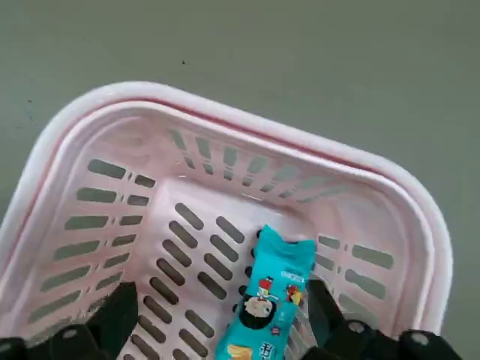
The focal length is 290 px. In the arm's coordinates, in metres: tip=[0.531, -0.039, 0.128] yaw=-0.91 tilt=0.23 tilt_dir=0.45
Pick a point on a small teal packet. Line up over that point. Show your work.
Small teal packet: pixel (256, 335)
Spot straight below the gripper: (226, 253)
Gap right in the image ~ 0.024 m
Gap up in the image ~ -0.065 m
Image right, in the arm's axes = (cos(yaw), sin(yaw)) = (cos(-0.91), sin(-0.91)) = (0.614, -0.790)
Image up, in the arm's axes = (-sin(yaw), cos(yaw)) = (0.790, 0.614)
Move = gap right * image right + gap up * image up = 0.024 * (0.614, -0.790) + (-0.065) * (0.790, 0.614) = (-0.037, -0.059) m
New position = tip + move = (0.531, -0.039) + (-0.037, -0.059) = (0.494, -0.098) m
Distance to move = sqrt((-0.037)**2 + (-0.059)**2) = 0.070 m
Lined up already (within 0.02 m)? 0.070 >= 0.02, so no
